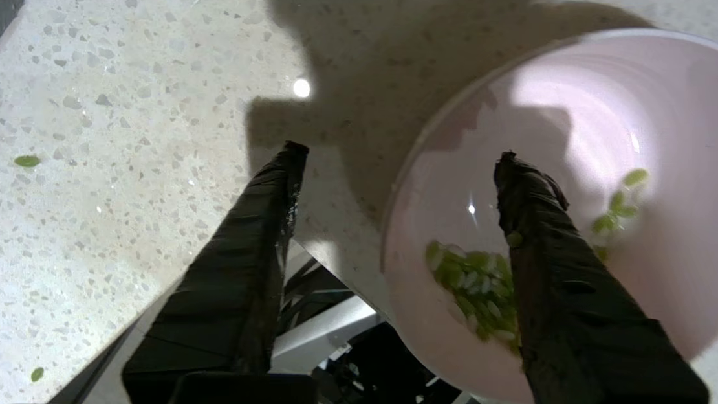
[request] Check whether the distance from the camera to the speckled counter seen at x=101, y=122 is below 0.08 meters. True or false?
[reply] False
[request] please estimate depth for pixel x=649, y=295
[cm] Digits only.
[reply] 15.5
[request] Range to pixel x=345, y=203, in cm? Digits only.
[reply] 16.2
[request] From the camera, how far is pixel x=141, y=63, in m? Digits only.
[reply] 0.138
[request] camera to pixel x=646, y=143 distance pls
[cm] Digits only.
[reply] 15.0
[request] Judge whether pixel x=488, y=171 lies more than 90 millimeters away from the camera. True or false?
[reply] True
